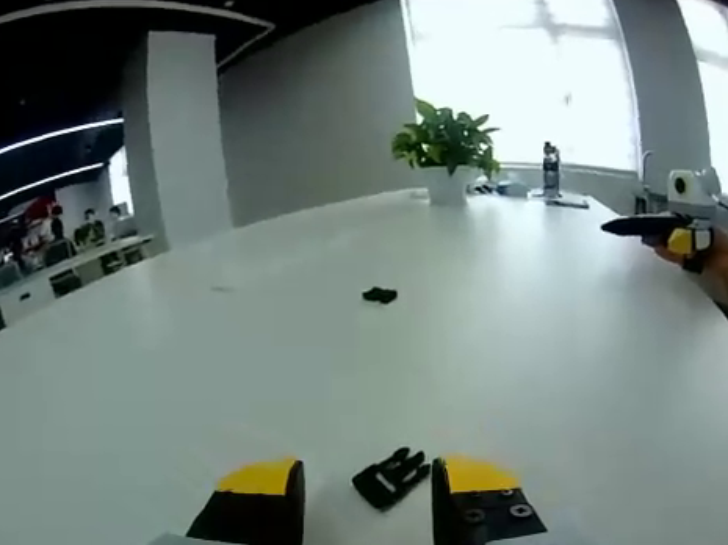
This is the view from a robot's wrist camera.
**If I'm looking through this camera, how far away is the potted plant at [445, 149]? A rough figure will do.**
3 feet.

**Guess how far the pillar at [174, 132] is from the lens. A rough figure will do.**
7 feet.

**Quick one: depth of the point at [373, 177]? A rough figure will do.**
9 feet.

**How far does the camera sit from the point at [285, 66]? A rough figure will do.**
9 feet.

